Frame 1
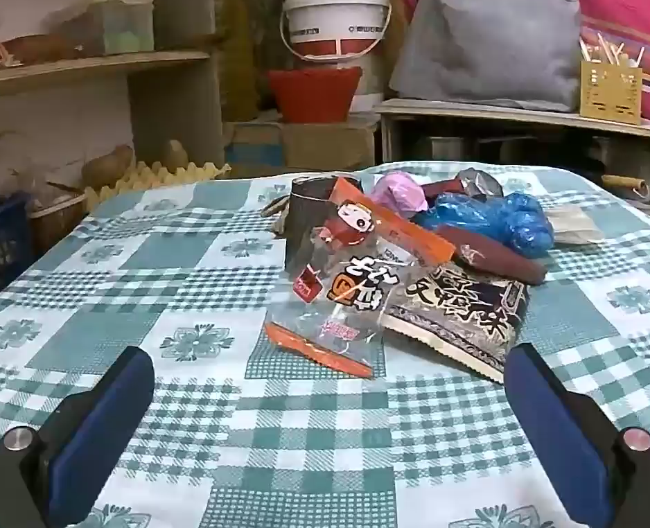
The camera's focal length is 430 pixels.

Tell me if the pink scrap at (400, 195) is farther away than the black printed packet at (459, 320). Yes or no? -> Yes
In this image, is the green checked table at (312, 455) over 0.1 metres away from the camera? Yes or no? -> Yes
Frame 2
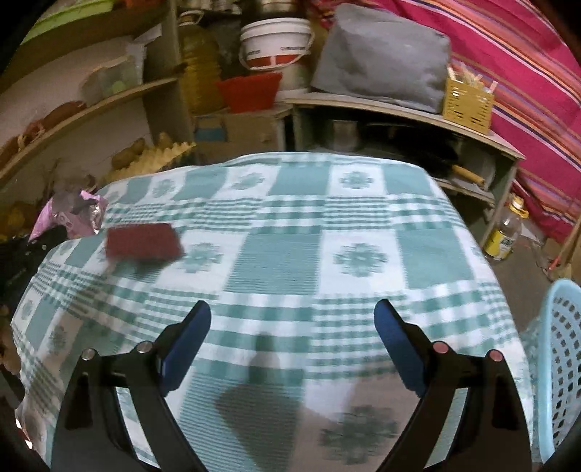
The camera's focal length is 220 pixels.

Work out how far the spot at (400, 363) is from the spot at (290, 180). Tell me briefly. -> ~0.282 metres
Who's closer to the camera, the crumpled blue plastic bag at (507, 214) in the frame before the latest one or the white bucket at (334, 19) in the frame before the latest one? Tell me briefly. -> the crumpled blue plastic bag
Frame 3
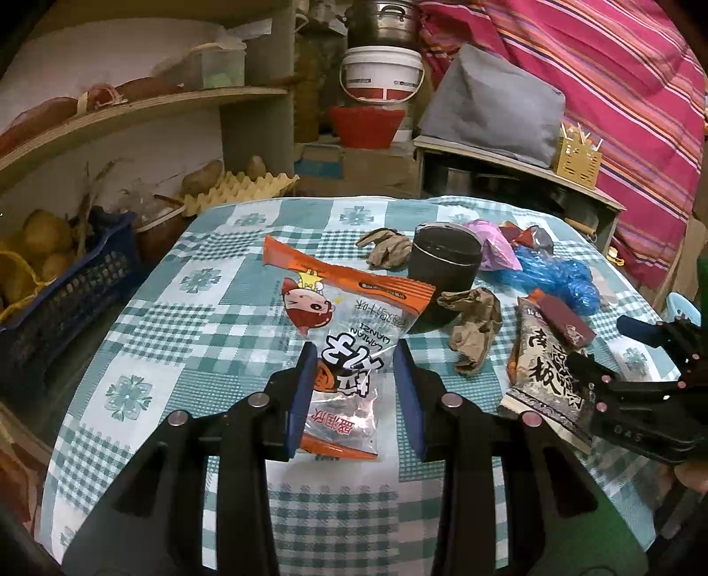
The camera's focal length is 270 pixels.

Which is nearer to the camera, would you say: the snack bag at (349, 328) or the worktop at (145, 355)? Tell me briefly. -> The snack bag is nearer.
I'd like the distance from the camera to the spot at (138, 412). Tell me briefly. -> 0.135 metres.
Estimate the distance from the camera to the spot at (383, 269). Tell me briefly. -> Roughly 0.289 metres from the viewpoint.
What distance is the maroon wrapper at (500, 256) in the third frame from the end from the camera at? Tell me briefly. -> Its depth is about 0.292 metres.
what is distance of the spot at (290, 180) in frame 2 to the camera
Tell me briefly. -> I'd say 0.318 metres.
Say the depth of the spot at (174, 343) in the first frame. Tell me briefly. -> Somewhere near 0.270 metres.
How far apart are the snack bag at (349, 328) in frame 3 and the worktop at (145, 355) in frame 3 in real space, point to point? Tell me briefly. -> My estimate is 0.186 metres.
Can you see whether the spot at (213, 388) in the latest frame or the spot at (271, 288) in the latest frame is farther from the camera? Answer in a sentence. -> The spot at (271, 288) in the latest frame is the more distant one.
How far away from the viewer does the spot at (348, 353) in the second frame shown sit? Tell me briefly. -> Approximately 0.139 metres.
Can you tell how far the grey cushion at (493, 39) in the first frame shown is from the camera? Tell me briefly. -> Roughly 0.845 metres.
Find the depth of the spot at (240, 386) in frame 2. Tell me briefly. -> 0.125 metres.
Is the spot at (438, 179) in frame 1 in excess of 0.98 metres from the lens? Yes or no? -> No
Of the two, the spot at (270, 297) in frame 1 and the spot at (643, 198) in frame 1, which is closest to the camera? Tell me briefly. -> Pretty sure it's the spot at (270, 297) in frame 1.
